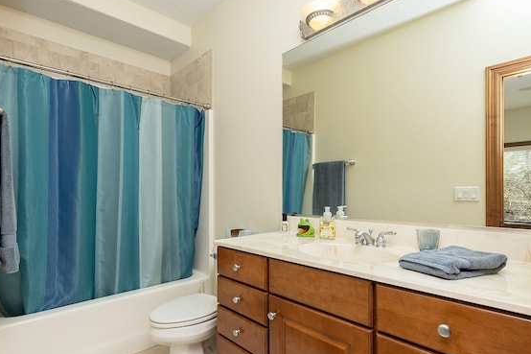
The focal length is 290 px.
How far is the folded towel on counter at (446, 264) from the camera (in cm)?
90.7
